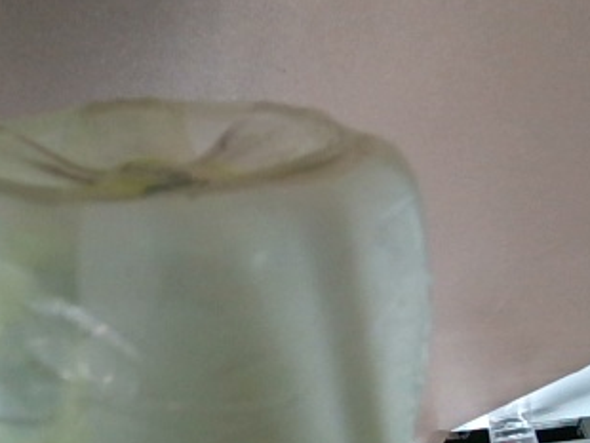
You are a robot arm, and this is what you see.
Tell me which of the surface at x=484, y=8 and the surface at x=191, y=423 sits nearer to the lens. The surface at x=191, y=423
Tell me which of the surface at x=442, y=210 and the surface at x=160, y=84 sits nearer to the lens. The surface at x=160, y=84
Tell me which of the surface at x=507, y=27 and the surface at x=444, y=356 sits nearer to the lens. The surface at x=507, y=27
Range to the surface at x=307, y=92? 25.1cm
